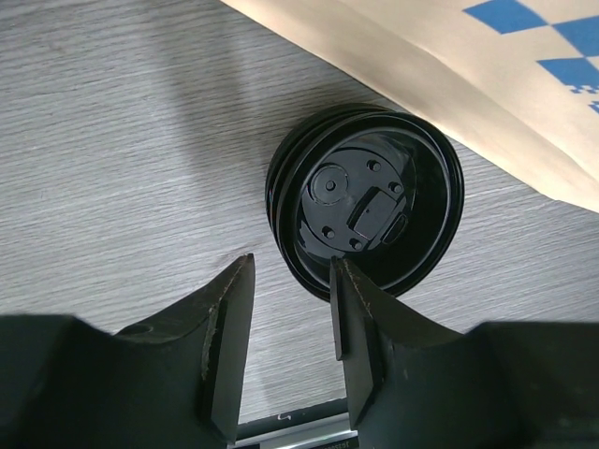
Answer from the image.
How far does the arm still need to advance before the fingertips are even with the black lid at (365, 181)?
Roughly 1.7 inches.
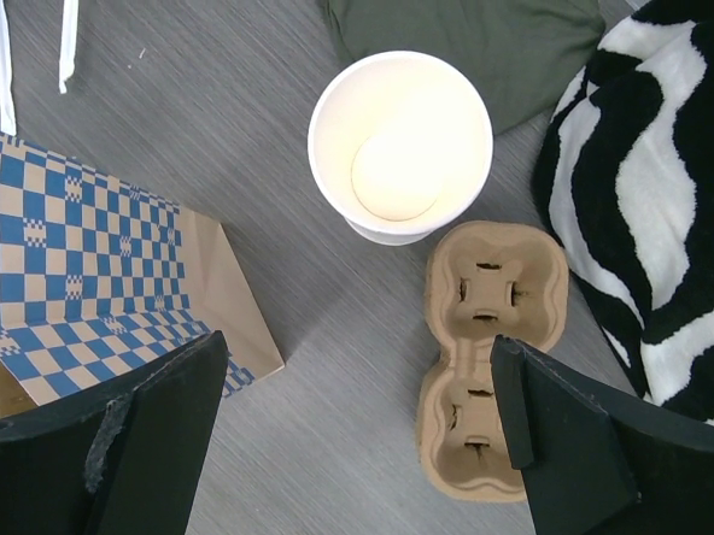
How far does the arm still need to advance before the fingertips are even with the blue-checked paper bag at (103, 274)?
Roughly 3.2 inches.
